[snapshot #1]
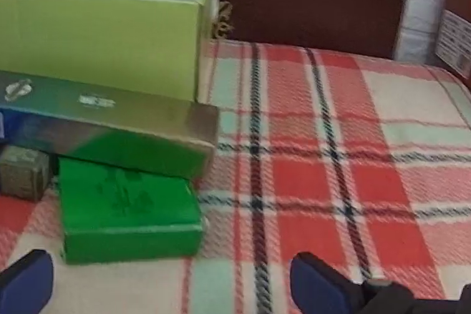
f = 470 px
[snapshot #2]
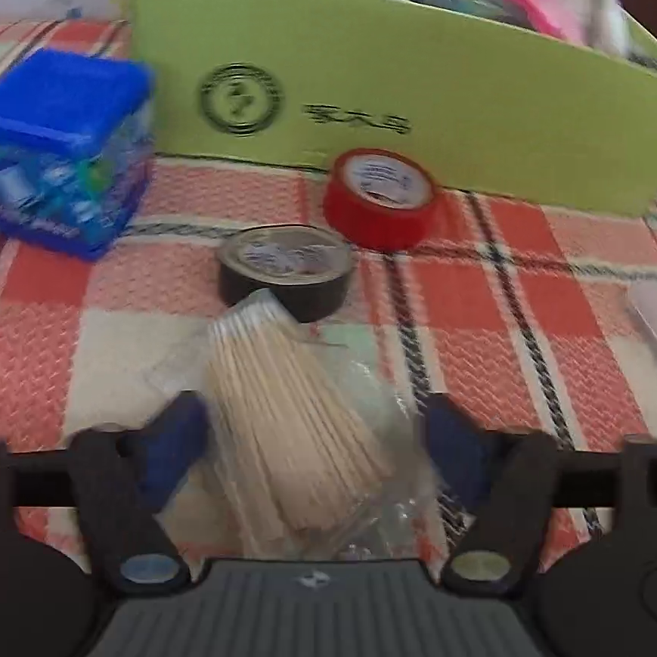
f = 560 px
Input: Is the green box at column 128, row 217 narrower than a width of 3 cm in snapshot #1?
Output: no
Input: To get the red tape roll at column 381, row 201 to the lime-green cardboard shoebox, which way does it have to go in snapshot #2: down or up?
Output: up
